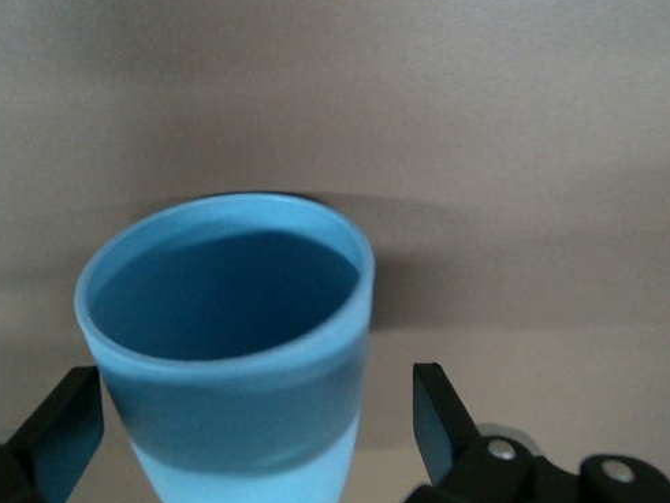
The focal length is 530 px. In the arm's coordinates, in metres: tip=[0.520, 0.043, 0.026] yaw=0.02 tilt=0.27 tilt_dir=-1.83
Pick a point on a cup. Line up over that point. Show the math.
Cup: at (224, 310)
Where the gripper would land: (258, 375)
Gap right in the image ≈ -0.015 m
Gap up in the image ≈ 0.005 m
Image right, in the arm's axes = (cos(yaw), sin(yaw)) = (cos(0.02), sin(0.02)) = (1.000, 0.020)
Image up, in the arm's axes = (-sin(yaw), cos(yaw)) = (-0.020, 1.000)
Move = gap right × image right + gap up × image up = -0.015 × (1.000, 0.020) + 0.005 × (-0.020, 1.000) = (-0.015, 0.005) m
Goal = tip + move = (0.520, 0.043) + (-0.015, 0.005) = (0.505, 0.048) m
Length of the move = √((-0.015)² + 0.005²) = 0.016 m
Lined up before the move (within 0.02 m)? 0.016 < 0.02, so yes
